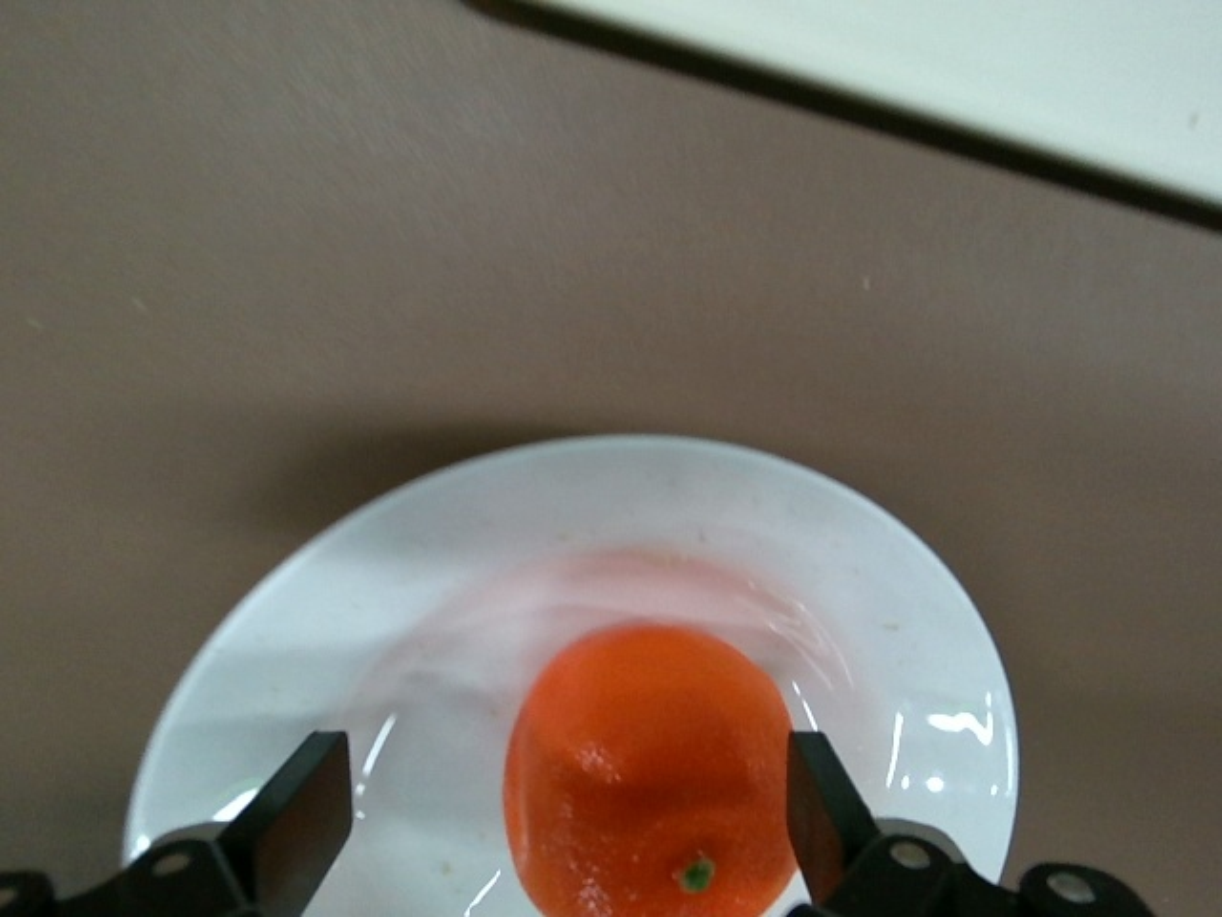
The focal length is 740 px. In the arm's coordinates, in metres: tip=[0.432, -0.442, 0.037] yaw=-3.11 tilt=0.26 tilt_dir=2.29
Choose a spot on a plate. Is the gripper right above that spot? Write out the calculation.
Plate: at (405, 631)
Going straight down, the gripper lands at: (570, 746)
Gap right in the picture ≈ -0.038 m
Gap up in the picture ≈ 0.016 m
Picture right, in the arm's axes = (cos(yaw), sin(yaw)) = (cos(-3.11), sin(-3.11)) = (-1.000, -0.032)
Picture up, in the arm's axes = (-sin(yaw), cos(yaw)) = (0.032, -1.000)
Move = gap right × picture right + gap up × picture up = -0.038 × (-1.000, -0.032) + 0.016 × (0.032, -1.000) = (0.039, -0.015) m
Target = tip + move = (0.432, -0.442) + (0.039, -0.015) = (0.471, -0.457) m
Distance to move = √(0.039² + (-0.015)²) = 0.042 m
Lined up (within 0.02 m)? 0.042 ≥ 0.02, so no
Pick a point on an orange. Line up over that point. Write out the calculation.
Orange: at (646, 744)
Going straight down, the gripper lands at: (570, 746)
Gap right in the picture ≈ 0.014 m
Gap up in the picture ≈ 0.007 m
Picture right, in the arm's axes = (cos(yaw), sin(yaw)) = (cos(-3.11), sin(-3.11)) = (-1.000, -0.032)
Picture up, in the arm's axes = (-sin(yaw), cos(yaw)) = (0.032, -1.000)
Move = gap right × picture right + gap up × picture up = 0.014 × (-1.000, -0.032) + 0.007 × (0.032, -1.000) = (-0.014, -0.007) m
Target = tip + move = (0.432, -0.442) + (-0.014, -0.007) = (0.418, -0.449) m
Distance to move = √((-0.014)² + (-0.007)²) = 0.016 m
Already lined up (within 0.02 m)? 0.016 < 0.02, so yes
